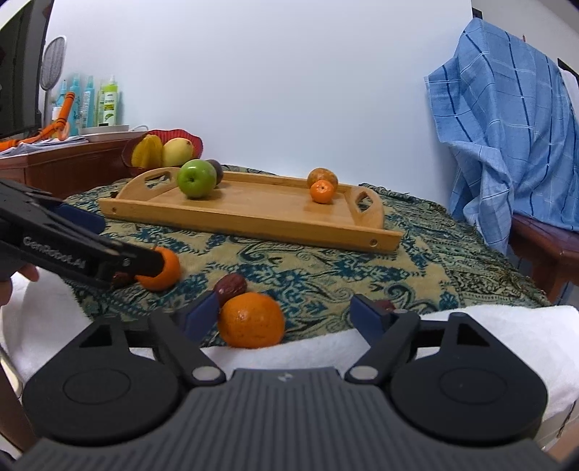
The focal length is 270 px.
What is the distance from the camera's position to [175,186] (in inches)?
17.38

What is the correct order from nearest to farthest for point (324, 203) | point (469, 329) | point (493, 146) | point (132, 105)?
point (469, 329)
point (324, 203)
point (493, 146)
point (132, 105)

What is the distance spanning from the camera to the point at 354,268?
0.254m

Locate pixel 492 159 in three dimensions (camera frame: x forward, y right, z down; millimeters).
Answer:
(475, 479, -167)

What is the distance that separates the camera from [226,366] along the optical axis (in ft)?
0.429

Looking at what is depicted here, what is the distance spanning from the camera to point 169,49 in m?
0.706

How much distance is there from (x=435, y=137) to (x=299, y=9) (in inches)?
22.82

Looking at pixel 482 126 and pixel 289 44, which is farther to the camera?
pixel 289 44

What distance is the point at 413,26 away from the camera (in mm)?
584

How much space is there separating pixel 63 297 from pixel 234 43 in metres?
0.831

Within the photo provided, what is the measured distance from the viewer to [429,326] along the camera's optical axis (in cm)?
8.0

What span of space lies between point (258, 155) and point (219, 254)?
597mm

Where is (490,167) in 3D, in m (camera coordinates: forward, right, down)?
(0.487, 0.477, -0.149)

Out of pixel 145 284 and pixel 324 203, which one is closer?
pixel 145 284

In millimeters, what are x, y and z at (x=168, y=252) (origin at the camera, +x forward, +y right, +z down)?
(206, -97, 17)

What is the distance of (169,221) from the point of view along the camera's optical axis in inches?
11.56

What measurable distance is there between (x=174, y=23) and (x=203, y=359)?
1.037 metres

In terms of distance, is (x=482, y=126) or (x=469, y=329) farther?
(x=482, y=126)

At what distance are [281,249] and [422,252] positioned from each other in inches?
6.71

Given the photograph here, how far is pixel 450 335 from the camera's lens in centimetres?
6.8

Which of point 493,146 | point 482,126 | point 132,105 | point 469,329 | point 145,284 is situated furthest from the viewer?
point 132,105

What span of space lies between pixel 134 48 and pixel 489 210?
1.228 metres

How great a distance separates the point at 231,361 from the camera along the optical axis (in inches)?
5.31
